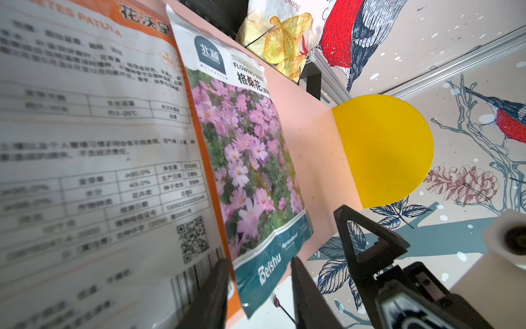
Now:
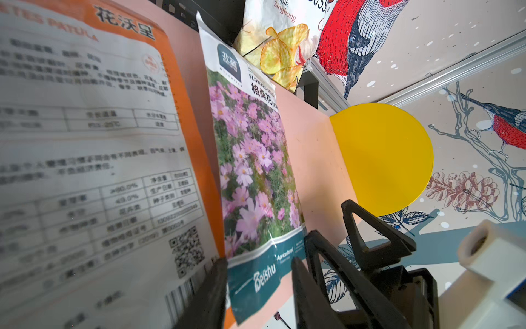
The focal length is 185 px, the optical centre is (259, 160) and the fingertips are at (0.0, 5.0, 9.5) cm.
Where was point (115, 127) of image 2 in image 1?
[132, 116]
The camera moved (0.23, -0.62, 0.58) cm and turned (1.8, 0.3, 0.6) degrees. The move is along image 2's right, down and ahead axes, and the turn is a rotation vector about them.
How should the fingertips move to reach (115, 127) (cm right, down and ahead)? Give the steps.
In image 1: (132, 116)
Lens distortion: small
Corrected for the turn = (132, 116) rotated by (-1.8, -0.3, -0.6) degrees = (131, 123)
Shift in x = 131 - 115 = 16 px
Pixels from centre = 131 - 259 = -128 px
Depth = (focal length · move right - pixels from centre · move ahead) / shift = (185 · 0.23 - (-128) · 0.58) / 16 = (42.55 - (-74.24)) / 16 = 116.79 / 16 = 7.3 cm
Right of the camera = (x - centre x) · depth / focal length = (115 - 259) · 7.3 / 185 = -5.7 cm
Down from the camera = (y - centre y) · depth / focal length = (127 - 160) · 7.3 / 185 = -1.3 cm
From the fingertips = (right, down, depth) - fingertips = (-5.7, -1.3, 7.3) - (0.0, 5.0, 9.5) = (-5.7, -6.3, -2.2) cm
Between the fingers? no
